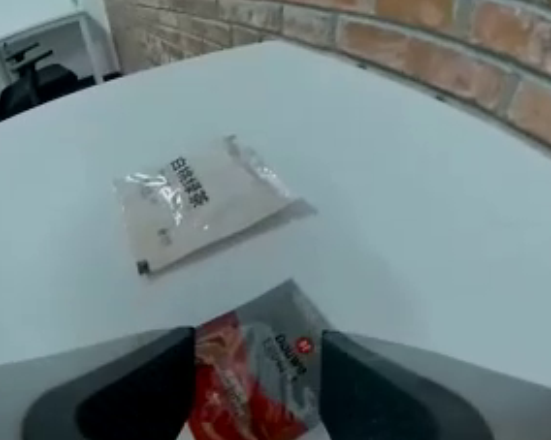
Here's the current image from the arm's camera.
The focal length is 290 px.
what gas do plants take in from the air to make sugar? carbon dioxide
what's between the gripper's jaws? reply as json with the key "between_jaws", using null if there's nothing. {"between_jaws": "red and grey packet"}
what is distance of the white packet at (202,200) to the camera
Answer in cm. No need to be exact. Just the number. 17
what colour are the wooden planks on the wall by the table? the wall isn't wooden planks, it's reddish-brown and tan brick.
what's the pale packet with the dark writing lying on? it's lying on a white table.
